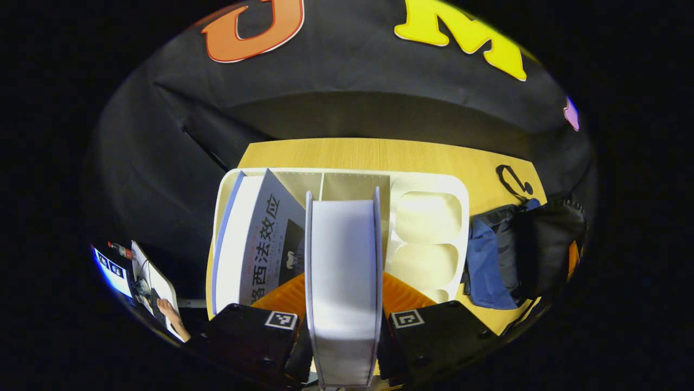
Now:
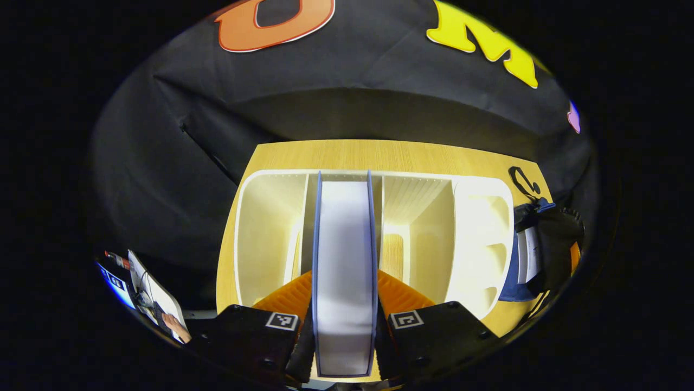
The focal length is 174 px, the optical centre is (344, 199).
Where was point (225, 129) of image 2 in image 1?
[221, 130]
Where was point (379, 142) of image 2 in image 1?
[358, 140]
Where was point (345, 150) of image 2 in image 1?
[325, 148]
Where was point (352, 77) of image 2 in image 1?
[325, 81]
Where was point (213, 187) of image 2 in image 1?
[212, 182]
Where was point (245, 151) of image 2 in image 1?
[240, 150]
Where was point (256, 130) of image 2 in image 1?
[249, 130]
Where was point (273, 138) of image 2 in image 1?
[263, 138]
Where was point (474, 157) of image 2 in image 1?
[459, 155]
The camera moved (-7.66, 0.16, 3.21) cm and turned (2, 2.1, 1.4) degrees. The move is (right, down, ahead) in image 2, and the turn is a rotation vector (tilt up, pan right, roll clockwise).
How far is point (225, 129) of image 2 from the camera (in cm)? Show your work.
In image 1: (221, 130)
Lens distortion: too large to triangulate
Estimated depth: about 39.8 cm
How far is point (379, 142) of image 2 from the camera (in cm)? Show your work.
In image 1: (358, 140)
Lens distortion: too large to triangulate
Estimated depth: about 45.1 cm
